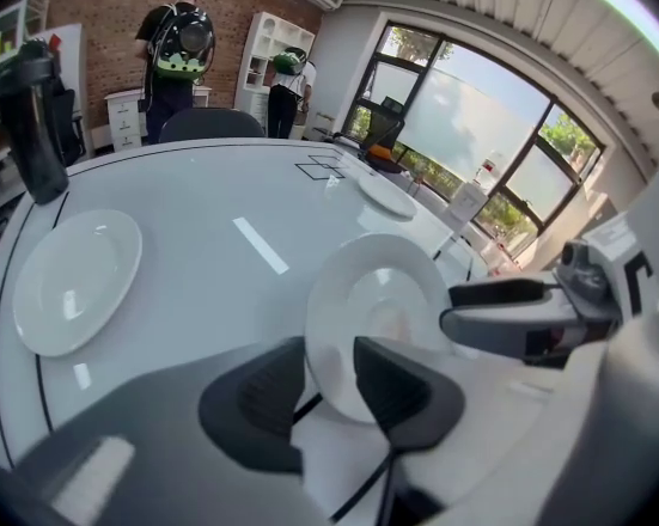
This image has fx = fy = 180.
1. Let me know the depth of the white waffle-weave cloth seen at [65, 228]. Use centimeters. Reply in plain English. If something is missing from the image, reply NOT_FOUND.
NOT_FOUND
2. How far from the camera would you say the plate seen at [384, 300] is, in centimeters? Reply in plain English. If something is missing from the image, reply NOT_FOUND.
It's roughly 13.3cm from the lens.
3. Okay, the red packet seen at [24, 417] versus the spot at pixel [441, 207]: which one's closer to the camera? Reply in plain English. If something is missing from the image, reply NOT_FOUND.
NOT_FOUND
